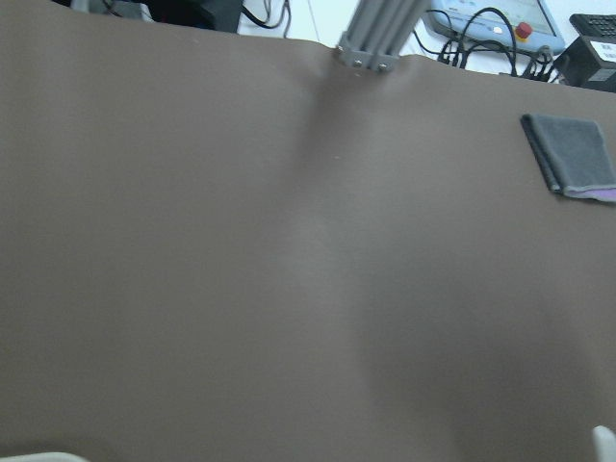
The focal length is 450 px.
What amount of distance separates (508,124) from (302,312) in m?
0.388

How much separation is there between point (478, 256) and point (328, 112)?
21.8 cm

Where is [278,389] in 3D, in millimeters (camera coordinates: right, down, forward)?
(-22, 117, 336)

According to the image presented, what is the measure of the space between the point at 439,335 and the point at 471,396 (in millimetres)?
56

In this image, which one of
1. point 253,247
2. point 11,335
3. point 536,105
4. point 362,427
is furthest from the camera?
point 536,105

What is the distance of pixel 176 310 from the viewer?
1.108ft

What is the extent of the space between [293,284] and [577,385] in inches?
11.52

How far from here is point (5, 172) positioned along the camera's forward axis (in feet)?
1.124

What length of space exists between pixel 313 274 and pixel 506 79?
43.1 cm

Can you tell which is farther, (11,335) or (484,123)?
(484,123)

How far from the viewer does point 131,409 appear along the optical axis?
0.983 ft

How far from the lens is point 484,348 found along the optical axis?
1.345 feet

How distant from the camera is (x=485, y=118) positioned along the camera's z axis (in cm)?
56.3

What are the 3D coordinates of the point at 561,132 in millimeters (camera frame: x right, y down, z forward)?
(329, -132, 581)

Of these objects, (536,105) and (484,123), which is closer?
(484,123)

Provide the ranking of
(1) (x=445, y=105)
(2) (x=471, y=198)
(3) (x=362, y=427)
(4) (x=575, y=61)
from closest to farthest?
(3) (x=362, y=427), (2) (x=471, y=198), (1) (x=445, y=105), (4) (x=575, y=61)

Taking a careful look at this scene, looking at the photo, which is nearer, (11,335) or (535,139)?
(11,335)

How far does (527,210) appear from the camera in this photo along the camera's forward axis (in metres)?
0.512

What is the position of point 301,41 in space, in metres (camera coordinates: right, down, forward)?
(-0.008, -0.221, 0.515)

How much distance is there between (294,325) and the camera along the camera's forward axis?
36.2 centimetres

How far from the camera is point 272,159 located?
1.408ft

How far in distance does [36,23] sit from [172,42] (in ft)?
0.400

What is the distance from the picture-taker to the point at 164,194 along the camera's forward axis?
1.237ft
